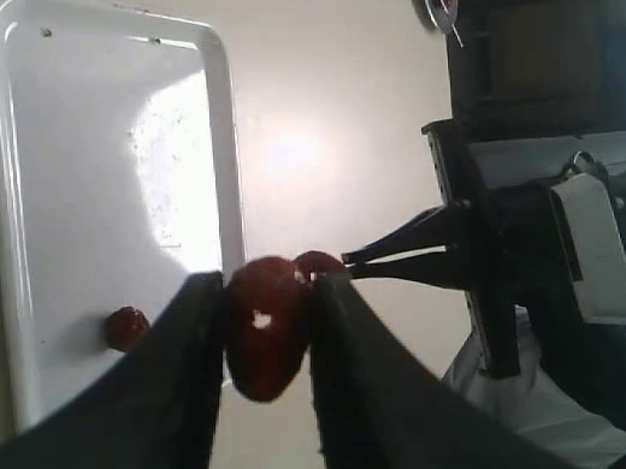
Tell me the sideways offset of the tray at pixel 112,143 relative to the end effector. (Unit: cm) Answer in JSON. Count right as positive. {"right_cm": -9.2}
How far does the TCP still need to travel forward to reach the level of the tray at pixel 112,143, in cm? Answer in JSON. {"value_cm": 22.8}
